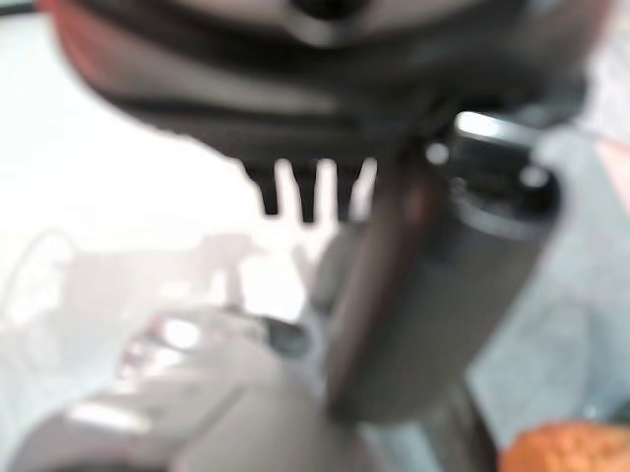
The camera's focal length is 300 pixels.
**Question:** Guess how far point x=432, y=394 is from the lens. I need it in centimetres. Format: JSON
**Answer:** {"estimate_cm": 9.2}

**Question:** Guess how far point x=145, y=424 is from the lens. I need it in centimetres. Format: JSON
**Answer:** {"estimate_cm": 9.4}

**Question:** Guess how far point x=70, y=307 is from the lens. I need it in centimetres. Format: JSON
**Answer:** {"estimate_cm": 46.6}

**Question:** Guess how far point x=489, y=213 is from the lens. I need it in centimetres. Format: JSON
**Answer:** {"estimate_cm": 5.0}

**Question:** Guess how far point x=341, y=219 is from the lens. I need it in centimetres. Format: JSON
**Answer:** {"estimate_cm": 16.1}

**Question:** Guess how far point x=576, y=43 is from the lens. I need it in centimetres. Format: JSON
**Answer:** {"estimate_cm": 4.0}

